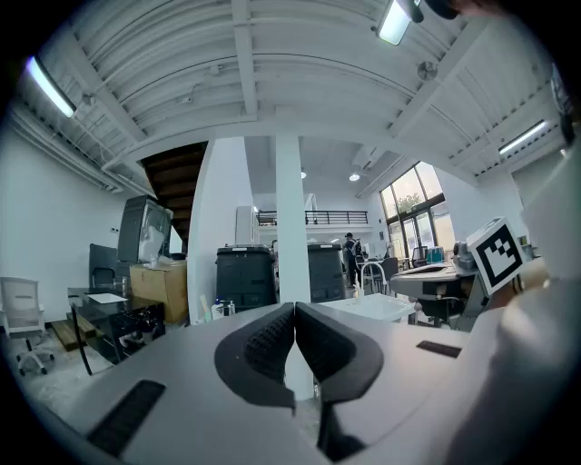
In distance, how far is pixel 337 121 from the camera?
141.3 centimetres

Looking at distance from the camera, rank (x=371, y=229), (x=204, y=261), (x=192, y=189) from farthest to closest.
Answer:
(x=371, y=229), (x=192, y=189), (x=204, y=261)

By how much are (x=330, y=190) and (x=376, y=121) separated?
18.136 feet

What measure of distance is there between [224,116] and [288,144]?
0.89 metres

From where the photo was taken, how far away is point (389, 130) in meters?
1.45

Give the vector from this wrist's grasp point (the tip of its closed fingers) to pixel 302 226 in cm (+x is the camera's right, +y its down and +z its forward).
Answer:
(6.9, -10.6, 90.1)

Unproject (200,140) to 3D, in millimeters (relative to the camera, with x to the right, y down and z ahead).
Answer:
(-1182, -1199, 1362)

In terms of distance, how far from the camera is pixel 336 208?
6.60 metres

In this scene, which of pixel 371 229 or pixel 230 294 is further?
pixel 371 229

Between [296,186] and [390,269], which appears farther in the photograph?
[390,269]

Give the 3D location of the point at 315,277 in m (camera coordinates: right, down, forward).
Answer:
(0.221, 0.422, 1.273)

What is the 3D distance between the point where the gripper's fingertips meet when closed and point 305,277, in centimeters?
86.9

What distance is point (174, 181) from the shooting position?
189.1cm

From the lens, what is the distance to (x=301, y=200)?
1.05m

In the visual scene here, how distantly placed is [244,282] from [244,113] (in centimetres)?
180.4

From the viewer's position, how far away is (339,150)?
4503mm

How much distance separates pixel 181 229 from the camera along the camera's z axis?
2.50m

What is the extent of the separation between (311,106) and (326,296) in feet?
7.01

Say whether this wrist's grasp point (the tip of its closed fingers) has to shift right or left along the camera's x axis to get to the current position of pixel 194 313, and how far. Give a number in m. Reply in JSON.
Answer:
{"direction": "left", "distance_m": 0.897}

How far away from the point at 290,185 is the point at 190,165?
1.95 m

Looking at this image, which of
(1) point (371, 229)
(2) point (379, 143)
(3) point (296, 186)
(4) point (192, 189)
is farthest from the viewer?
(1) point (371, 229)

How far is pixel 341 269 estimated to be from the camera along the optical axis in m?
1.37

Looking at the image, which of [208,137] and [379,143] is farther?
[379,143]

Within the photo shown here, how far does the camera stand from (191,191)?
202.0cm

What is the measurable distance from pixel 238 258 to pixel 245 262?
8.2cm

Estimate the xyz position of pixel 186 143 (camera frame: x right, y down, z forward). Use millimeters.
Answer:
(-1388, -1191, 1337)

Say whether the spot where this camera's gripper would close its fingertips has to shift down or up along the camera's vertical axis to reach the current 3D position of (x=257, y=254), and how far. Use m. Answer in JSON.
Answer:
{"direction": "down", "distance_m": 0.146}
